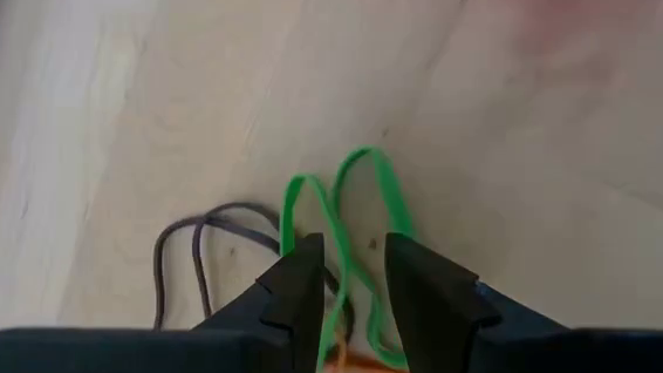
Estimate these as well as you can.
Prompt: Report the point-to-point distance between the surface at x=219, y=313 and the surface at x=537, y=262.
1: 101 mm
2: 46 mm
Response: 1

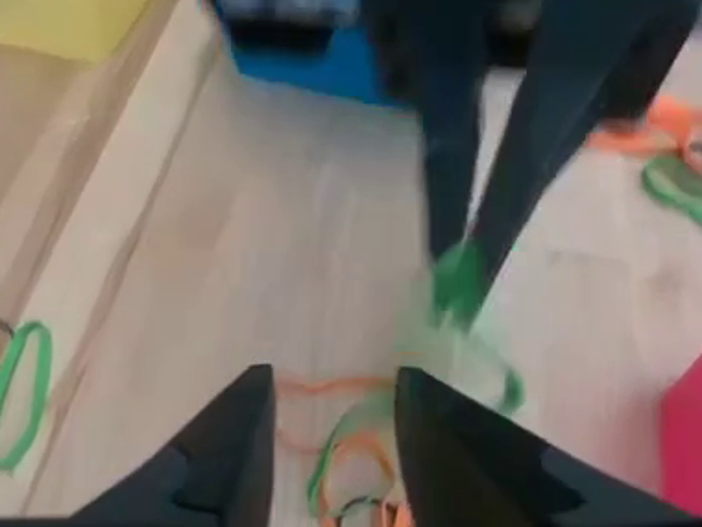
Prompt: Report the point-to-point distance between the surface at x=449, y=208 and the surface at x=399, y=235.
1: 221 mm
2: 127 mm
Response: 1

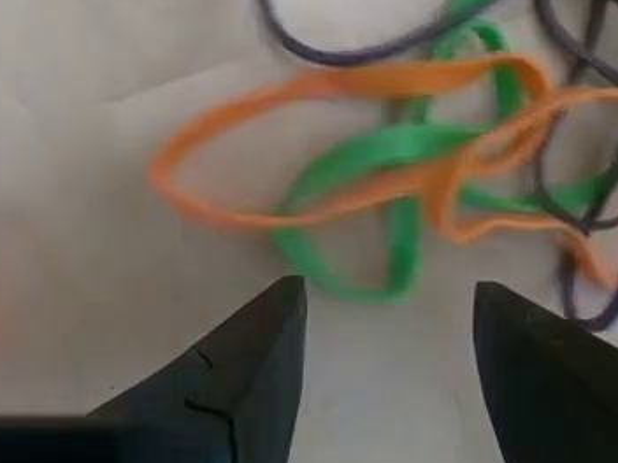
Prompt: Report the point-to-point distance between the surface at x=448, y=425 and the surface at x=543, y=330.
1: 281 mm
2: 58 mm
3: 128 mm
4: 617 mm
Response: 2

